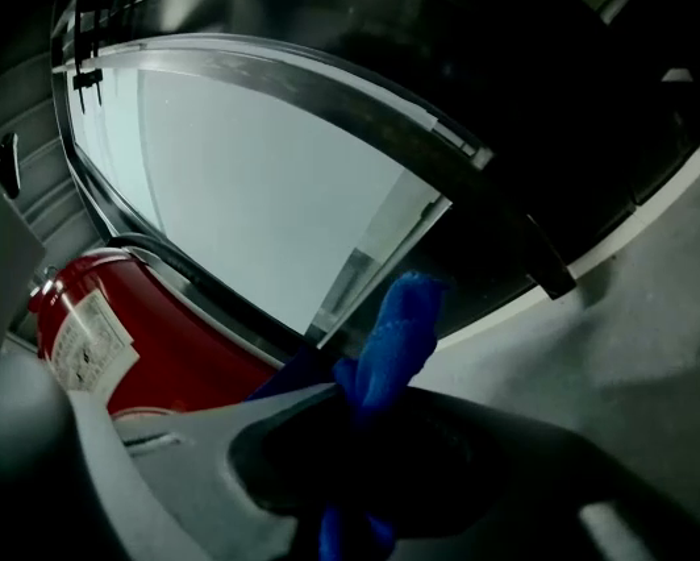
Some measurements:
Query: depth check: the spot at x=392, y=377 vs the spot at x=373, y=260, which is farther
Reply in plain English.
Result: The spot at x=373, y=260 sits farther back.
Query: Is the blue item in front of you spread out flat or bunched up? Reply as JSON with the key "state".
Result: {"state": "bunched up"}
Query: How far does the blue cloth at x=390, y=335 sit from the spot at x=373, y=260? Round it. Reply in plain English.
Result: The distance is about 22 cm.
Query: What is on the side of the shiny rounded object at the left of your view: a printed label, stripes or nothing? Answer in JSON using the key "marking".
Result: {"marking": "printed label"}
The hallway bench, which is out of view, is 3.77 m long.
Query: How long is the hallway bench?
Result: The hallway bench is 3.77 m long.
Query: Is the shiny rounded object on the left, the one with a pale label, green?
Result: No, the shiny rounded object with the pale label is red.
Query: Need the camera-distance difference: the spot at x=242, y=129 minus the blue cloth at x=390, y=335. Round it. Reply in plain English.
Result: By about 15 cm.
